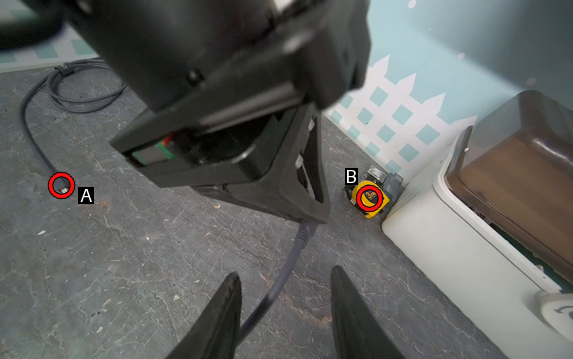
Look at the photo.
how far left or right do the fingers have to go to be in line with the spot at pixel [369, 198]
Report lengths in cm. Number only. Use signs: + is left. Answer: -14.9
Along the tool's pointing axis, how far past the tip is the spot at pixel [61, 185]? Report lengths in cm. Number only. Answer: 15.3
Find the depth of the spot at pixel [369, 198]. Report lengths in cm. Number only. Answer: 34.6
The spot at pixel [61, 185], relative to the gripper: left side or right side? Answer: left
